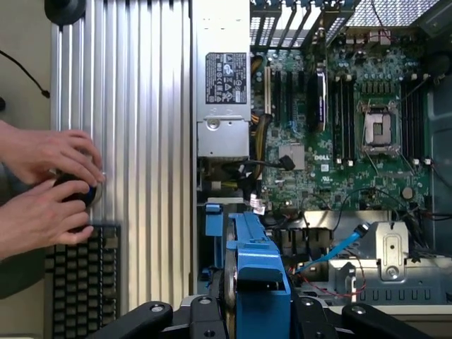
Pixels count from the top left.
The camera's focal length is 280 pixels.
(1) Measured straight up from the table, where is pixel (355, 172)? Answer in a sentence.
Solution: Measured up from the table, pixel (355, 172) is at 18 mm.
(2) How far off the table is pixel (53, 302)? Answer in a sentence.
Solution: Relative to the table, the height of pixel (53, 302) is 35 mm.
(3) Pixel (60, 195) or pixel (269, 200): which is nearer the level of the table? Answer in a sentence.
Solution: Of pixel (60, 195) and pixel (269, 200), pixel (269, 200) is lower.
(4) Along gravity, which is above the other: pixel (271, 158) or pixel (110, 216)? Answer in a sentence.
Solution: Of pixel (271, 158) and pixel (110, 216), pixel (271, 158) is higher.
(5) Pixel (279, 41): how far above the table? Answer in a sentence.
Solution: Relative to the table, the height of pixel (279, 41) is 45 mm.
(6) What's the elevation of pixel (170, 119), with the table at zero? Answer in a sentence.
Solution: Pixel (170, 119) is 0 mm above the table.
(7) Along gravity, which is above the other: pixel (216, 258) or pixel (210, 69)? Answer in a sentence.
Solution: Of pixel (216, 258) and pixel (210, 69), pixel (210, 69) is higher.
